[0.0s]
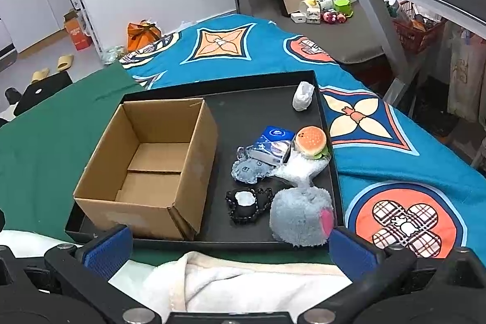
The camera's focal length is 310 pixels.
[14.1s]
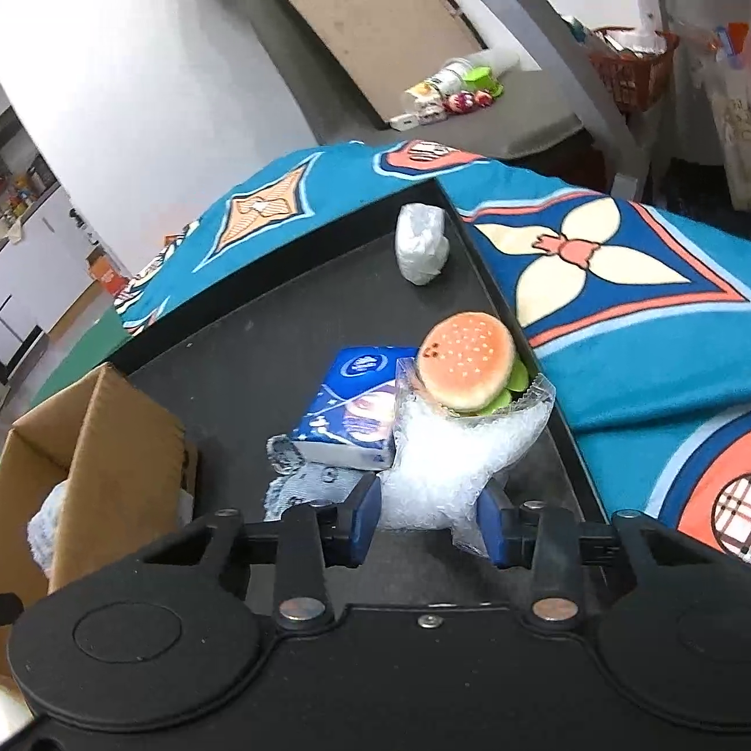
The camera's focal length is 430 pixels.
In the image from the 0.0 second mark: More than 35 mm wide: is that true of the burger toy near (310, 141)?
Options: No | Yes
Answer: Yes
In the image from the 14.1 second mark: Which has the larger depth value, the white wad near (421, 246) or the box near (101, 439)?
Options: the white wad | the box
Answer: the white wad
